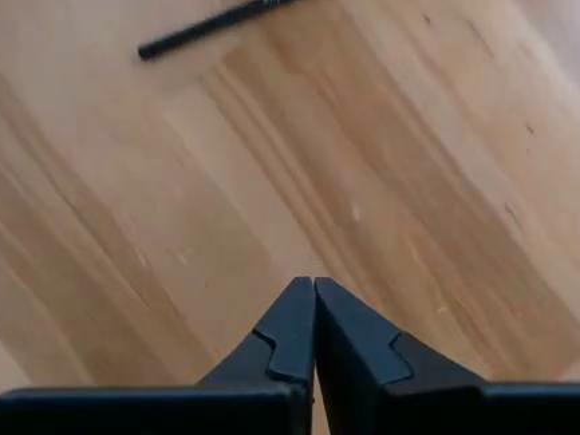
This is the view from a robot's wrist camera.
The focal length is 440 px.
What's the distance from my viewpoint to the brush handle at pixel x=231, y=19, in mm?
155
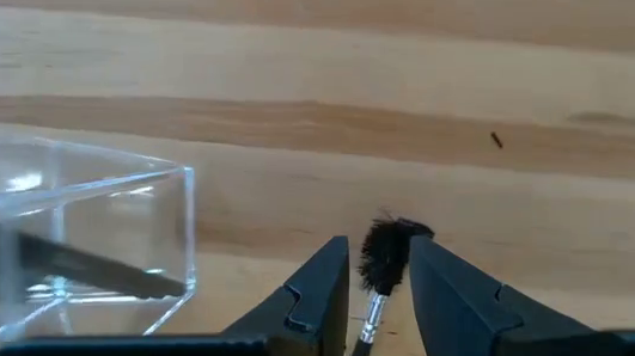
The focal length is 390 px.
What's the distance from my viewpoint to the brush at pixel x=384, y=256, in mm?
144
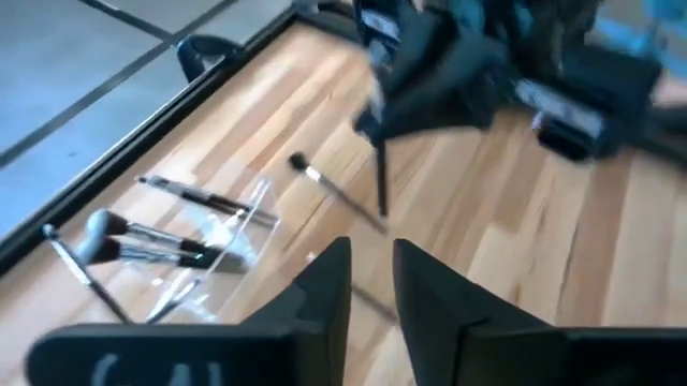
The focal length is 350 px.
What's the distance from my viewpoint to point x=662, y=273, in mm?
367
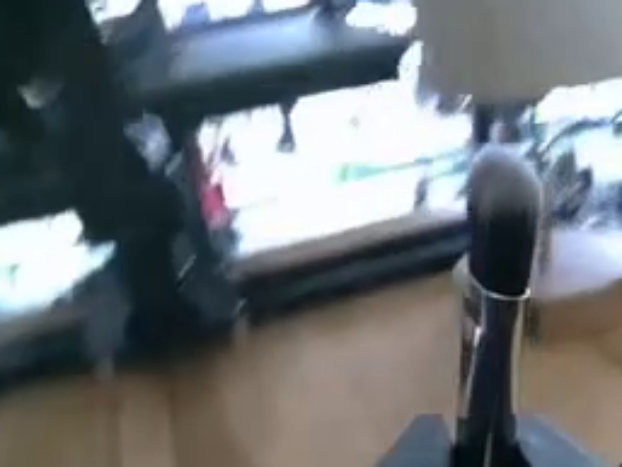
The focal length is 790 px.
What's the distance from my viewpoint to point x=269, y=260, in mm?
724
